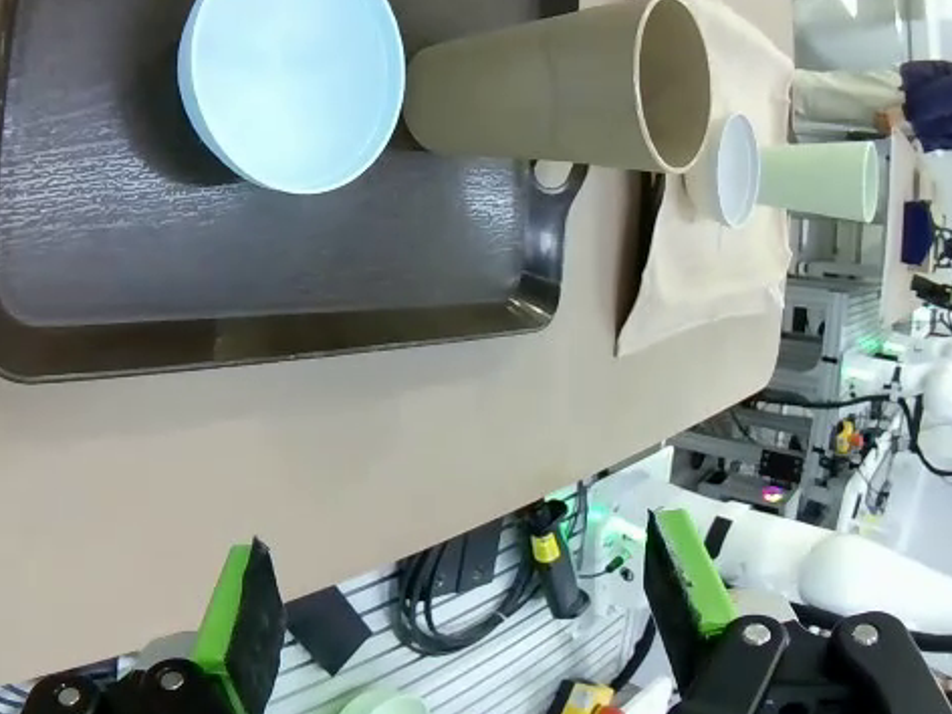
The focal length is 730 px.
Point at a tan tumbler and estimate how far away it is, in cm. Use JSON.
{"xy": [604, 83], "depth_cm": 33.4}
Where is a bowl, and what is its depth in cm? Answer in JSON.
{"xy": [289, 43], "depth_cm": 34.4}
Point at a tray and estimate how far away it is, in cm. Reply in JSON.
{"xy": [120, 255], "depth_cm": 32.5}
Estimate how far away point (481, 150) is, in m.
0.438
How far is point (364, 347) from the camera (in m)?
0.444
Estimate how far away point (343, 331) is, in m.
0.439
